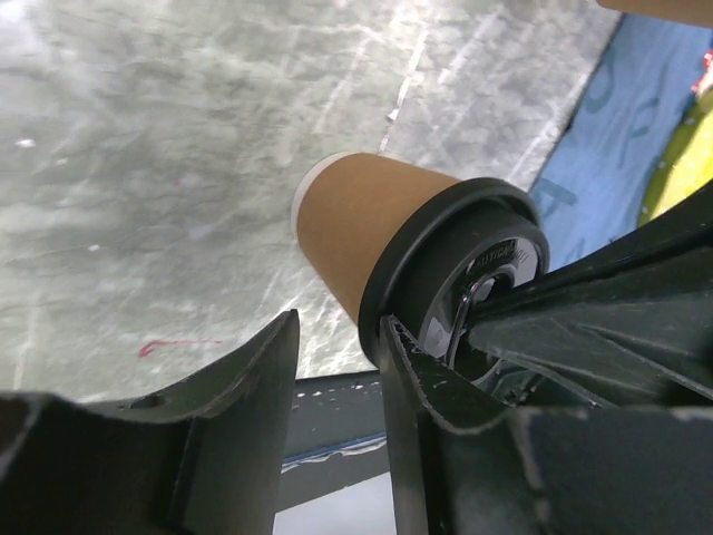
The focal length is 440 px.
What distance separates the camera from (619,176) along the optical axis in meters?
0.39

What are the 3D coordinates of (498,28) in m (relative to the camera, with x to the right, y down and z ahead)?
(0.080, -0.134, 0.240)

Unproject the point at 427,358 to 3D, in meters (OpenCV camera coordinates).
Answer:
(0.017, 0.021, 0.102)

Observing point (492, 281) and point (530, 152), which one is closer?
point (492, 281)

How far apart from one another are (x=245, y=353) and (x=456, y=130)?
205 millimetres

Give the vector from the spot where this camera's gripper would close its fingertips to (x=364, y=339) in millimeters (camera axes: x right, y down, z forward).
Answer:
(9, 7, 6)

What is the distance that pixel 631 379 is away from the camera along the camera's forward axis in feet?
0.45

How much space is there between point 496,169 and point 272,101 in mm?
173

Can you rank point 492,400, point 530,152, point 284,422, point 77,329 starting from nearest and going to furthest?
point 492,400 < point 284,422 < point 77,329 < point 530,152

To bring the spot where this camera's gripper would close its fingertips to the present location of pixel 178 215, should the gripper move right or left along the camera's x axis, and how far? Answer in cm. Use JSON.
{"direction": "left", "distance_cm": 7.0}

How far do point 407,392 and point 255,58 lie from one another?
151 millimetres

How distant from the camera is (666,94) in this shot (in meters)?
0.37

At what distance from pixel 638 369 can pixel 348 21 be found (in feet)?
0.58

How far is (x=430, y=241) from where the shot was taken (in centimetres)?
14.5

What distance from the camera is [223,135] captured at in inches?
7.16

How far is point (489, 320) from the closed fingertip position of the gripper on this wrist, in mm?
53

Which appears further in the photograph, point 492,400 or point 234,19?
point 234,19

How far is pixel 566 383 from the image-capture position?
15.2cm

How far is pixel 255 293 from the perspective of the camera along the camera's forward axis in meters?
0.23

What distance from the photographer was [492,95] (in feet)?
0.86

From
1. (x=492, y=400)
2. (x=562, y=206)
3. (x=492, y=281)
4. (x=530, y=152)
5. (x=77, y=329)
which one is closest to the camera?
(x=492, y=400)

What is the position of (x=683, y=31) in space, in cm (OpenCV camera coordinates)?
(25.5, -18.5, 33.6)

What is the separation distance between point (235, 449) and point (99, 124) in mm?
134

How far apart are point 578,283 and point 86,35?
181mm

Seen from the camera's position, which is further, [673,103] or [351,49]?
[673,103]

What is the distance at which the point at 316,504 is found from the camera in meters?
0.37

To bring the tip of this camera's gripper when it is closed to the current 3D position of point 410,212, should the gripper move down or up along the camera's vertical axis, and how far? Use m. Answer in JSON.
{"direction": "up", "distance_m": 0.038}
